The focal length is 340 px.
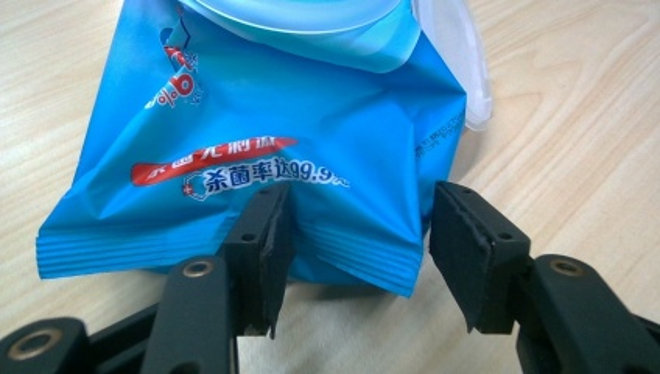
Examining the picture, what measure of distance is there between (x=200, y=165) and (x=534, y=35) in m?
0.219

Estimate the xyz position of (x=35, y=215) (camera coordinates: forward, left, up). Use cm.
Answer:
(14.0, 12.3, -1.2)

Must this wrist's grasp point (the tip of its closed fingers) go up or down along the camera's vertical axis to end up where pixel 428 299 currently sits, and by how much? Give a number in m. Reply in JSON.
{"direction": "down", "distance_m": 0.032}

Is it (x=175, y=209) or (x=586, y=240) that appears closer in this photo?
(x=175, y=209)

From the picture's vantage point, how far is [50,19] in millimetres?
222

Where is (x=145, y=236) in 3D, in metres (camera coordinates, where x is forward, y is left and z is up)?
(0.086, 0.047, -0.012)

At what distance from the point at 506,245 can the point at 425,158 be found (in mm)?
34

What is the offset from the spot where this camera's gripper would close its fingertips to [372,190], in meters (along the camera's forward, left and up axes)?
(-0.029, -0.001, 0.007)

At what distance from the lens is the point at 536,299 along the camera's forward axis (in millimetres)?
61

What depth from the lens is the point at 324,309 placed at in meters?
0.118

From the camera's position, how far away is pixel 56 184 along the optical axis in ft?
0.487

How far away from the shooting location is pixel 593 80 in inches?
7.19

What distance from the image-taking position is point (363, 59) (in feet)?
0.291

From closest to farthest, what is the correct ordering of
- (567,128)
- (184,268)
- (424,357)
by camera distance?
1. (184,268)
2. (424,357)
3. (567,128)

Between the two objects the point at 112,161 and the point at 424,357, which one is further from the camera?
the point at 424,357

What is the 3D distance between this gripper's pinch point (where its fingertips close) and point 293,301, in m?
0.041

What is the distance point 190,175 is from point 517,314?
8.0 centimetres

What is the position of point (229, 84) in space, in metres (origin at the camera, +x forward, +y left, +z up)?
(0.093, 0.028, 0.028)

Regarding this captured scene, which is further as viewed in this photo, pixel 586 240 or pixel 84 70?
pixel 84 70

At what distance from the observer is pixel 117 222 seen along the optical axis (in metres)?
0.084

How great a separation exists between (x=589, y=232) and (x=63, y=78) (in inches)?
10.66

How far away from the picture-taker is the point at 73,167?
153mm

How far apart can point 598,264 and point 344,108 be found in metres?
0.113

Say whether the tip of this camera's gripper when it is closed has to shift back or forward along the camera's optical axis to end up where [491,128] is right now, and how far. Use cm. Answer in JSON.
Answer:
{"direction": "forward", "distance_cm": 5.0}

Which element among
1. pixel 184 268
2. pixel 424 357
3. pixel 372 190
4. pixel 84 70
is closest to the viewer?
pixel 184 268

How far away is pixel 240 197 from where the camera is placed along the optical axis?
0.088m

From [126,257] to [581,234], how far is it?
0.157 meters
